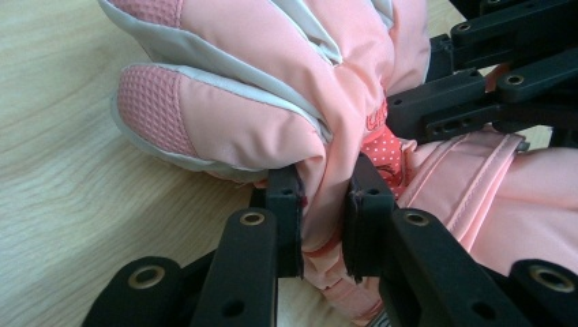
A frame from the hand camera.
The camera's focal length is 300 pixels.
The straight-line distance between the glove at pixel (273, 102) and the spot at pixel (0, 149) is 101 mm.
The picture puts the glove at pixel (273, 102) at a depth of 77 mm.
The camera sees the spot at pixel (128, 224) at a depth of 111 mm.
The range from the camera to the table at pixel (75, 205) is 106 mm.
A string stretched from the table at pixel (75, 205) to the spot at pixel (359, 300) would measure 106 mm.
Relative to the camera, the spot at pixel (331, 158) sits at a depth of 83 mm.
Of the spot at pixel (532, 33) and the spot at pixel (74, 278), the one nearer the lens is the spot at pixel (74, 278).
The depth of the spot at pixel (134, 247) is 109 mm.
